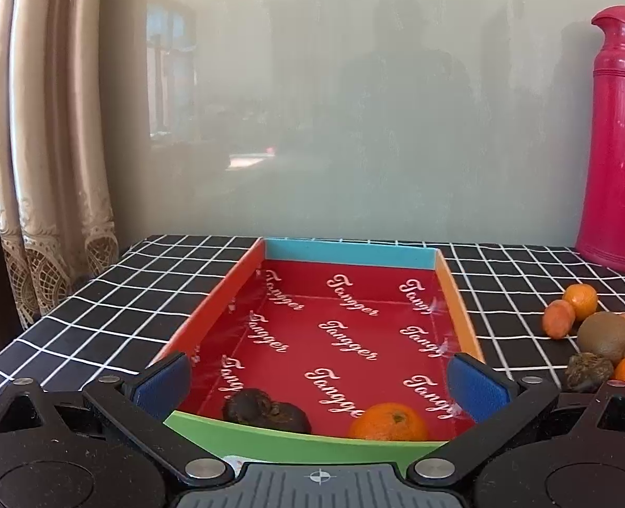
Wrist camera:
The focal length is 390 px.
**Say how far the surface at (374, 155) is from the surface at (483, 432).**
About 53 cm.

**how much further is the surface at (9, 309) than the surface at (308, 305) from the cam**
20 cm, approximately.

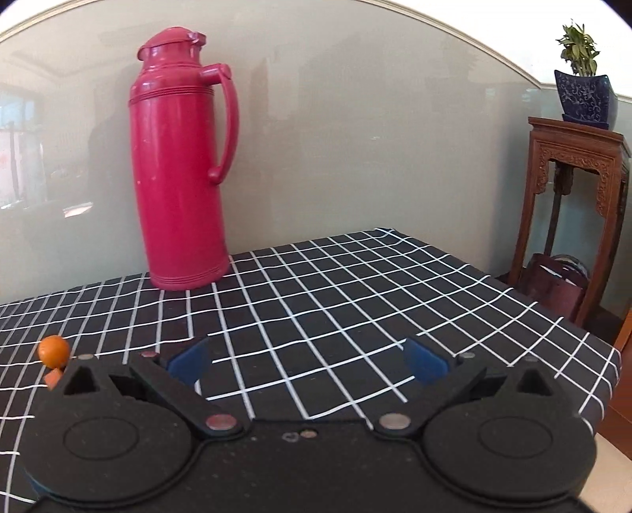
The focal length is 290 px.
**Say how far the surface at (511, 180) is from the surface at (212, 79).**
About 97 cm.

**how much further is the surface at (511, 180) than the surface at (407, 83) from the cam**
26 cm, approximately.

